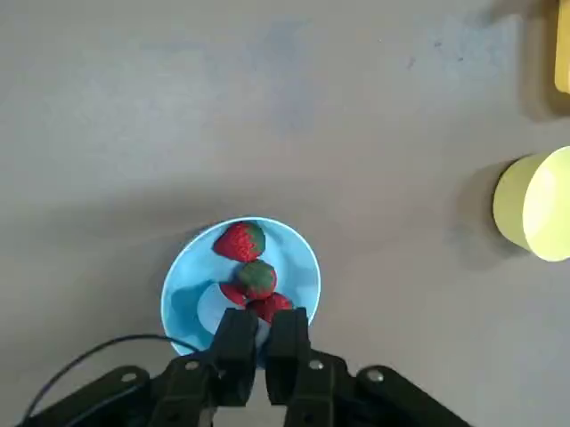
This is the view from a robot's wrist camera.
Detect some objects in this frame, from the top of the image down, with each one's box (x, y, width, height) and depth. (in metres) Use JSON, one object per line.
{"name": "yellow plastic object", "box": [493, 147, 77, 115], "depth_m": 0.388}
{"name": "blue bowl", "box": [161, 217, 160, 133], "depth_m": 0.271}
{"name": "red strawberry", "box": [213, 222, 52, 40], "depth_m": 0.254}
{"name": "red strawberry", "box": [237, 260, 40, 40], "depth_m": 0.259}
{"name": "red strawberry", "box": [247, 293, 45, 30], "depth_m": 0.266}

